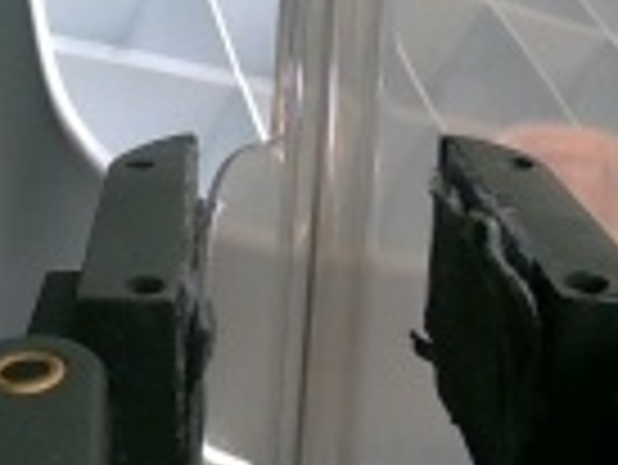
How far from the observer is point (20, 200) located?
0.667 feet

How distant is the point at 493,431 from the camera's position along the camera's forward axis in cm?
8.4

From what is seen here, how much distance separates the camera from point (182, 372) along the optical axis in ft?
0.27

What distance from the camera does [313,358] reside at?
0.320 ft

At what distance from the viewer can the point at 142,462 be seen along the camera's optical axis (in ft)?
0.26

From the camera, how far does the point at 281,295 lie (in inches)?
3.95

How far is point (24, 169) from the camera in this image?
19.9cm

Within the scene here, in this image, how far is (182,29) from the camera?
279 millimetres

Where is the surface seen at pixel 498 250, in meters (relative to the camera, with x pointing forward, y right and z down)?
(0.086, 0.016, 0.002)

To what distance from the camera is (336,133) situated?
0.11 m
